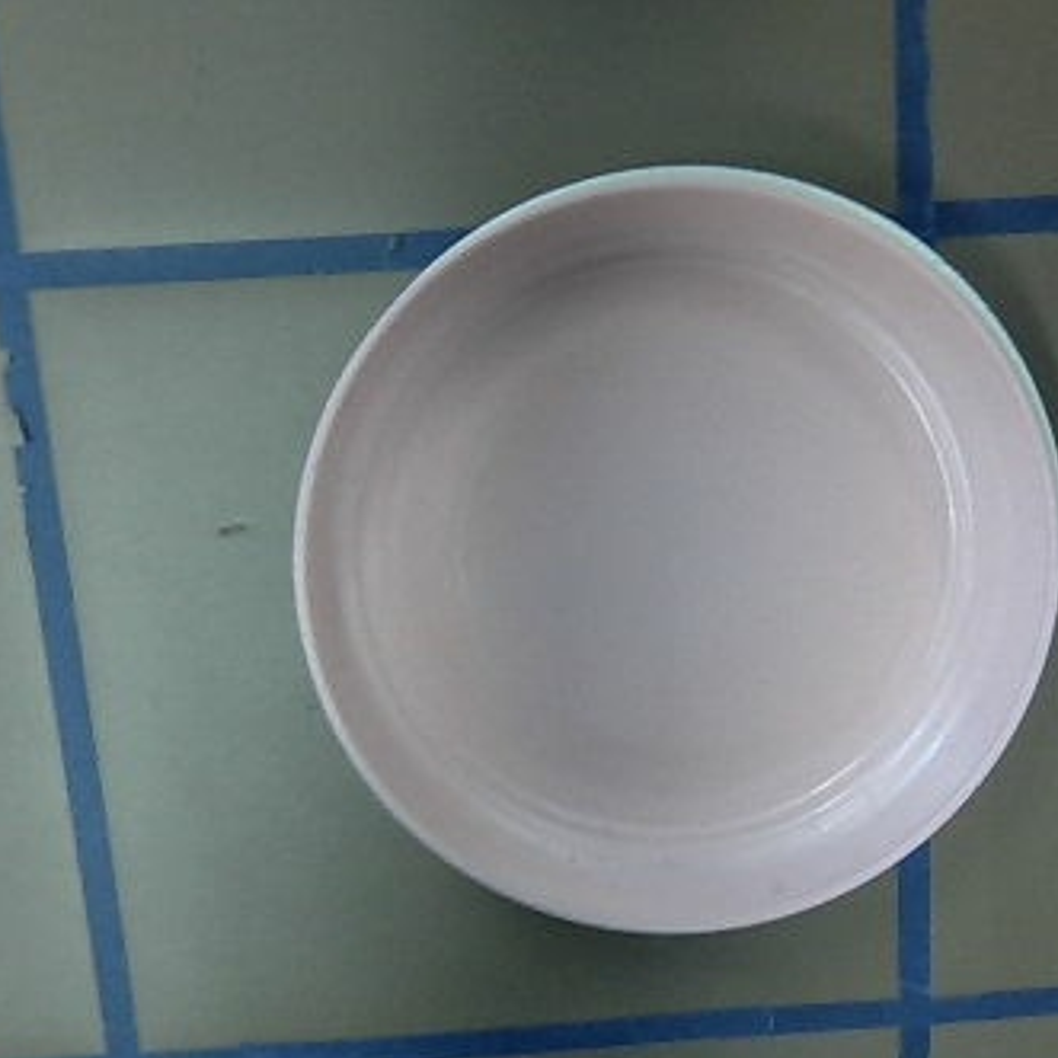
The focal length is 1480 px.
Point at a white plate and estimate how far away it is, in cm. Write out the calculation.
Pixel: (679, 554)
Opposite edges: (679, 171), (679, 928)
Size in the image = 928 − 171 = 757 px
Physical size ≈ 20.4 cm
Depth = focal length × physical size / size in the image = 1480 × 20.4 / 757 = 39.9 cm
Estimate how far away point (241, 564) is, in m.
0.403
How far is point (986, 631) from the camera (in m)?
0.395
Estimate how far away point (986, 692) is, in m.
0.397
